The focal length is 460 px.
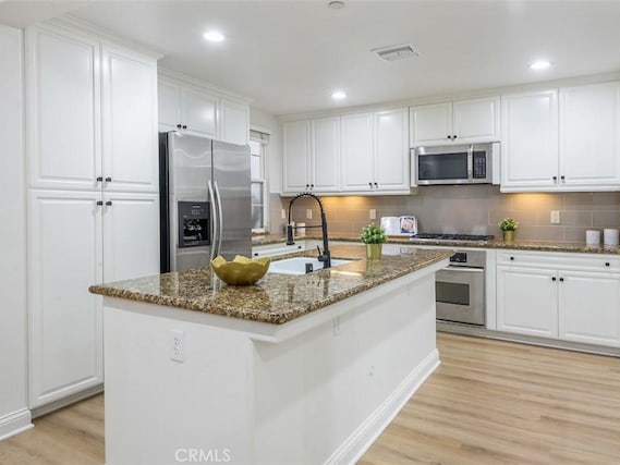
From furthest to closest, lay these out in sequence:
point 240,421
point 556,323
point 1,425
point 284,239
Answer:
point 284,239 > point 556,323 > point 1,425 > point 240,421

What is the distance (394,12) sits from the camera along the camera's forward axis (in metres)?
2.67

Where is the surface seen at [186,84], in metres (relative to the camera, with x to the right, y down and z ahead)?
(-1.05, -1.27, 3.91)

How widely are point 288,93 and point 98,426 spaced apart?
3.29 meters

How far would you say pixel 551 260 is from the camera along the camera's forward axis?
3895 mm

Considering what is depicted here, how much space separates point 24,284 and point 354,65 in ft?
9.12

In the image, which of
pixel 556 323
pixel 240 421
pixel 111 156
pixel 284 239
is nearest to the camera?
pixel 240 421

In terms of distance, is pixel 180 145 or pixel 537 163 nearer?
pixel 180 145

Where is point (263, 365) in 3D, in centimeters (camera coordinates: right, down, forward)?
(-16, 47, 160)

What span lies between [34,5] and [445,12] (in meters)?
2.19

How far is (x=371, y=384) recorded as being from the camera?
2431mm

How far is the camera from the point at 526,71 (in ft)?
12.5

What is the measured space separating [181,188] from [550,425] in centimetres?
283

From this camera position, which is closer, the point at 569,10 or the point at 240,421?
the point at 240,421

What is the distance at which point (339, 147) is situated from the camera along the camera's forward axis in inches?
207

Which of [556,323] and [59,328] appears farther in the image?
[556,323]

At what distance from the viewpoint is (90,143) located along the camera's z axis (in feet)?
9.35

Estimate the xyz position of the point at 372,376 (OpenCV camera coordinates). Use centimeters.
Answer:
(33, 77, 244)

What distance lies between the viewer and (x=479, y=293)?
166 inches

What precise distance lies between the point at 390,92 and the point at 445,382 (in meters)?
2.78

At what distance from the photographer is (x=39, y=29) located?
257 cm

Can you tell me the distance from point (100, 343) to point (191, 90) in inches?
87.1

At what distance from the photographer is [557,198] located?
4382 mm
